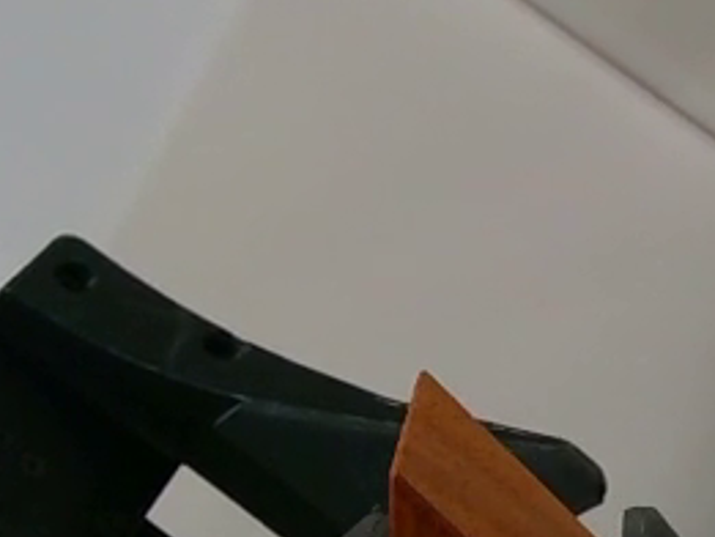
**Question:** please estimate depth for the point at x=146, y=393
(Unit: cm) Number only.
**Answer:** 21.8

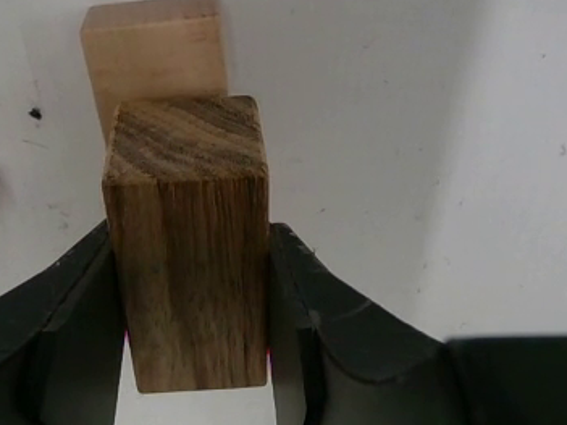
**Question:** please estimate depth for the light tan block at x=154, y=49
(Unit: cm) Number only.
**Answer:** 12.8

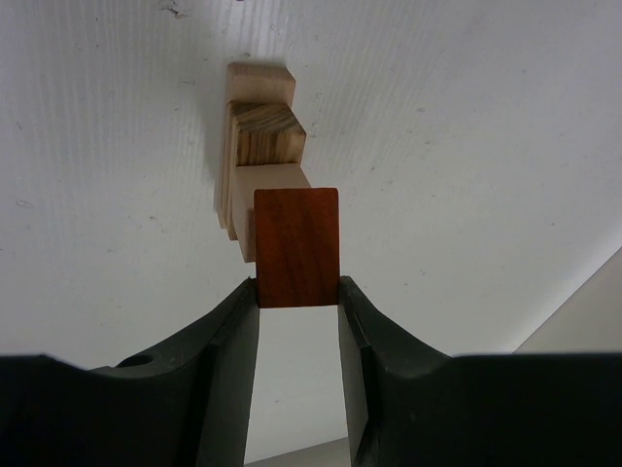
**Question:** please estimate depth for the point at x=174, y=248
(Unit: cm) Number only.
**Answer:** 23.9

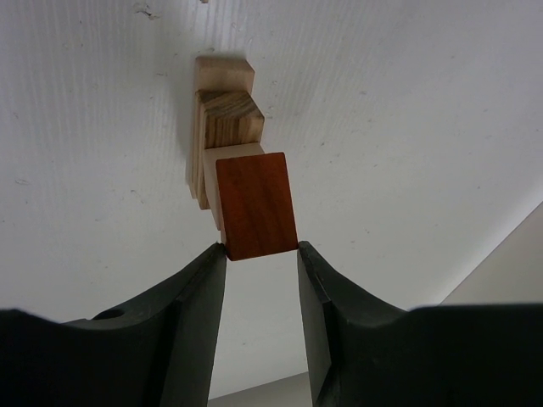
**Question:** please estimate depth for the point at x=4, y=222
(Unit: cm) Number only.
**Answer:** 20.6

